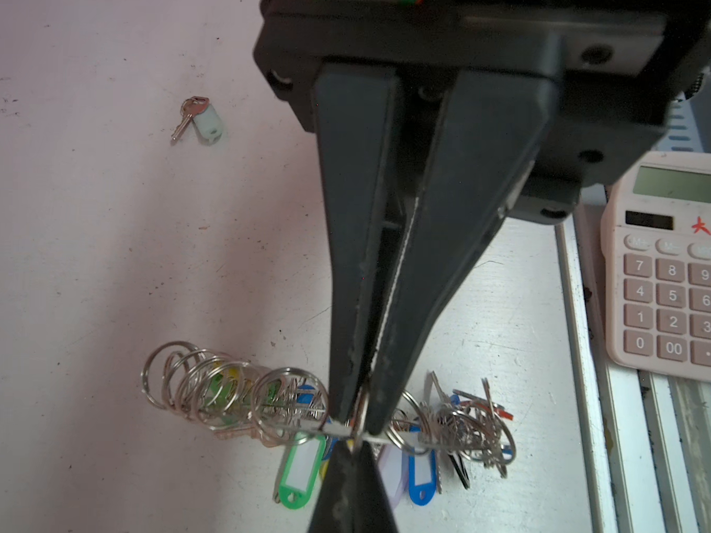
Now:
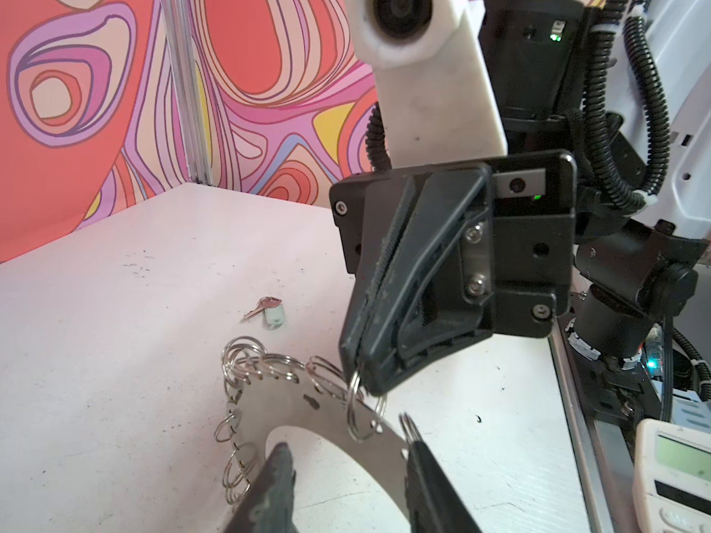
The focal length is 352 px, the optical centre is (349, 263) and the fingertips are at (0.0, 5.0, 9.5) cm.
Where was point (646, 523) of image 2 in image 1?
[610, 250]
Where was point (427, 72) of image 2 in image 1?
out of view
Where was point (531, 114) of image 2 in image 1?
out of view
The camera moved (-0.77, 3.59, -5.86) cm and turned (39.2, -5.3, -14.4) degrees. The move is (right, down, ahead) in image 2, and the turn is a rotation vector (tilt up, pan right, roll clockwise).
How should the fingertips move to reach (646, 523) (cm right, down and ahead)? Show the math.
In image 1: (610, 250)
Lens distortion: small, but non-square pixels can throw off triangulation
Depth: about 23.2 cm
Right of the camera: about 19.6 cm
Down from the camera: about 16.1 cm
Offset = (right, down, depth) - fingertips = (19.6, 16.1, 23.2) - (0.0, 5.0, 9.5) = (19.6, 11.1, 13.7) cm
Is that point where the fingertips would close? no
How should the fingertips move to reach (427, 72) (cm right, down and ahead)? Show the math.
In image 1: out of view, so can't triangulate
Depth: about 13.6 cm
Right of the camera: about 3.0 cm
Down from the camera: about -6.9 cm
Offset = (right, down, depth) - fingertips = (3.0, -6.9, 13.6) - (0.0, 5.0, 9.5) = (3.0, -11.9, 4.1) cm
Is that point where the fingertips would close? no
